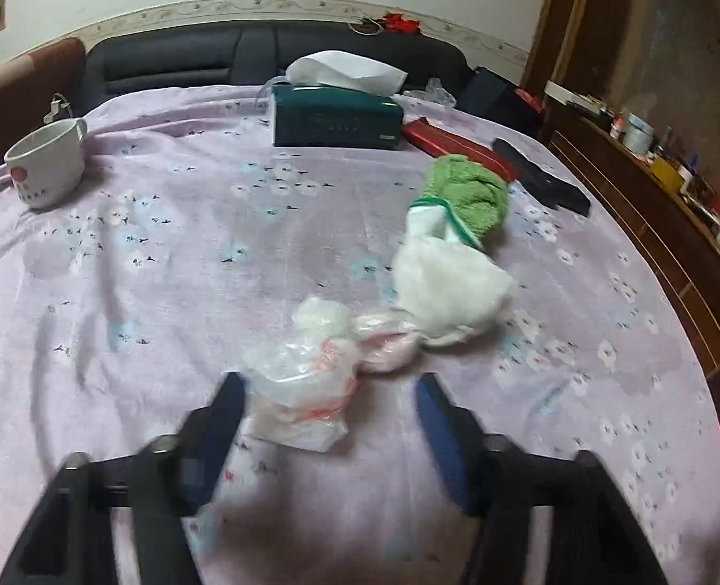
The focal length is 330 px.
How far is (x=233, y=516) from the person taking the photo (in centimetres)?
10.4

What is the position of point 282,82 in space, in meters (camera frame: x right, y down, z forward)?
(-0.083, -0.241, 0.311)

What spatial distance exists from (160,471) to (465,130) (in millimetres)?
538

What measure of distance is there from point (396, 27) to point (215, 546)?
5.341ft

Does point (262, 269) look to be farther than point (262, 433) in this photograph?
Yes

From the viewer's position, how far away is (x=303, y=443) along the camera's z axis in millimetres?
125

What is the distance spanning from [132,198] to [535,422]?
0.339m

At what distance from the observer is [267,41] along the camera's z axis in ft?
3.260

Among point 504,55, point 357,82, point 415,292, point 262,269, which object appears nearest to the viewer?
point 415,292

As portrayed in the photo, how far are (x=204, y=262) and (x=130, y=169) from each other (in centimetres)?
16.8

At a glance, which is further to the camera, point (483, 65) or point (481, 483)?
point (483, 65)

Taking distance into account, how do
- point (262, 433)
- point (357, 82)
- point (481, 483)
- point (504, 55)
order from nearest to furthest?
1. point (481, 483)
2. point (262, 433)
3. point (357, 82)
4. point (504, 55)

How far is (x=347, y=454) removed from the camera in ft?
0.442

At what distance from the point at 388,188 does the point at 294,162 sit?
3.73 inches

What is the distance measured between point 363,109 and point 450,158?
0.116 meters

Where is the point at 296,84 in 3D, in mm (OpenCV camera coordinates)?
(-67, -237, 312)

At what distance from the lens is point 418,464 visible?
0.449 feet

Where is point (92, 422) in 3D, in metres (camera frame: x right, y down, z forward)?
(-0.127, 0.063, 0.109)

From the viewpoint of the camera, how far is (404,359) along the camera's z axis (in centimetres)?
16.3

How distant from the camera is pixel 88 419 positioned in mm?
109

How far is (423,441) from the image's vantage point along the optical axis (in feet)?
0.476

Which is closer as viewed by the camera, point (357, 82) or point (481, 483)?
point (481, 483)

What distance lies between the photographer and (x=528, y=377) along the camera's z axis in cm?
18.1
